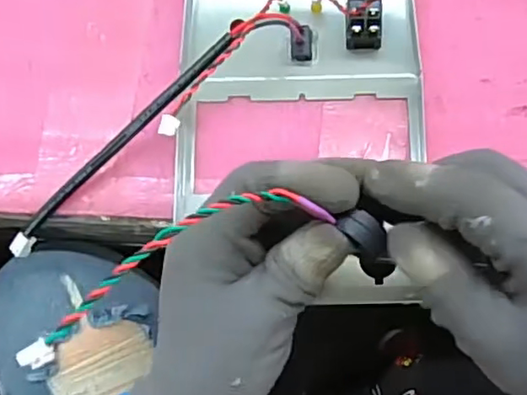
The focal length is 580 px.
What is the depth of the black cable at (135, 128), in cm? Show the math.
Edges: (11, 242), (313, 37)
True size ~ 21.9 cm
Apparent size = sqrt((313 - 11)**2 + (242 - 37)**2) = 365 px
Depth = focal length * true size / apparent size = 580 * 21.9 / 365 = 34.8 cm
